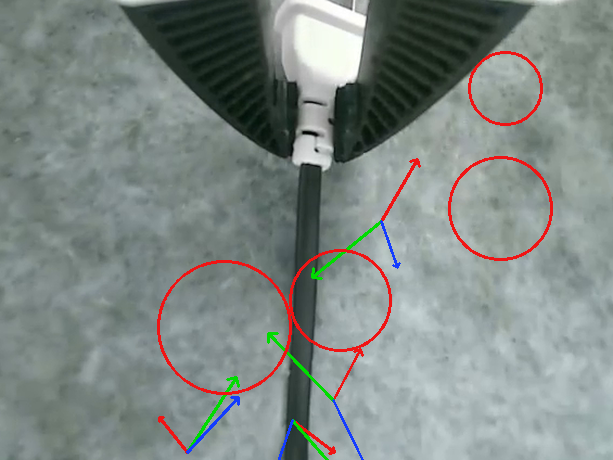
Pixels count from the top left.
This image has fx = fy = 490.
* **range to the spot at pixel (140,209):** 12.5 cm
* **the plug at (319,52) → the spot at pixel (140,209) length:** 6.1 cm
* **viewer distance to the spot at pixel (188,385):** 11.6 cm
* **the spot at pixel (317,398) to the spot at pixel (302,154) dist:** 5.9 cm
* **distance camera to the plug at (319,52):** 12.6 cm
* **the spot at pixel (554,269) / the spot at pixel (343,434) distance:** 6.7 cm
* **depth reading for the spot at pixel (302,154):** 12.1 cm
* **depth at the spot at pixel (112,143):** 12.8 cm
